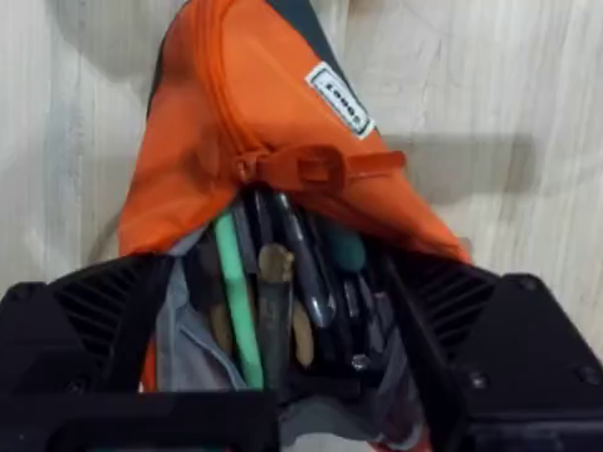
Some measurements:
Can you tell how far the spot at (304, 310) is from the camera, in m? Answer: The spot at (304, 310) appears at a camera distance of 0.227 m.
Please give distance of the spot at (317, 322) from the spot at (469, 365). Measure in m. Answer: Measured point to point, the spot at (317, 322) and the spot at (469, 365) are 0.099 m apart.
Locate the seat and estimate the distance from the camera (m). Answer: I can't tell, because I don't see any seat.
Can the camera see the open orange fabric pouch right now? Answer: yes
